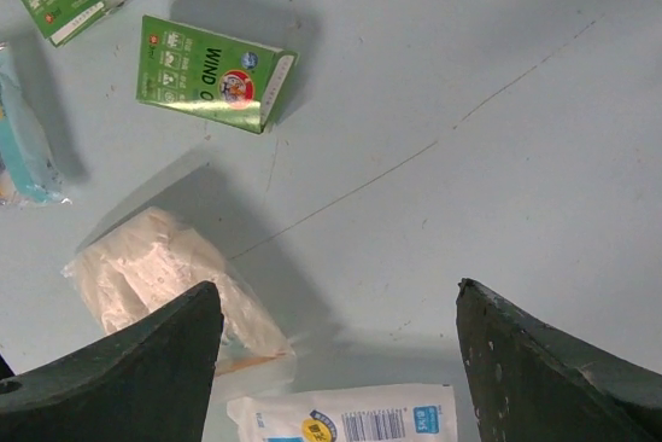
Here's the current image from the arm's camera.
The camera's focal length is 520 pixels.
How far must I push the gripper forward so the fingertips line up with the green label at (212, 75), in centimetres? Approx. 9.6 cm.
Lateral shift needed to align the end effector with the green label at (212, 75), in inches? 2.0 in left.
